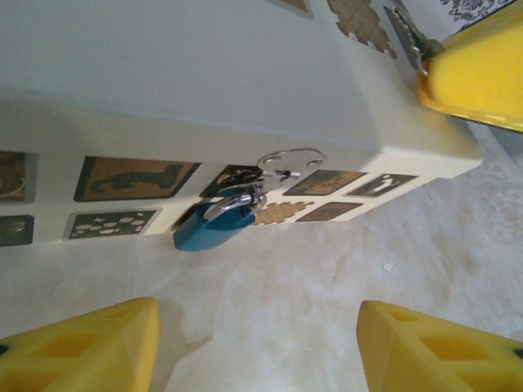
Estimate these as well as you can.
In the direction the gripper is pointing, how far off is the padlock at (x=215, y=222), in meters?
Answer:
0.030 m along the approach axis.
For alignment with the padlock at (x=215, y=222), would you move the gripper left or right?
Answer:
Left, as far as I can tell.
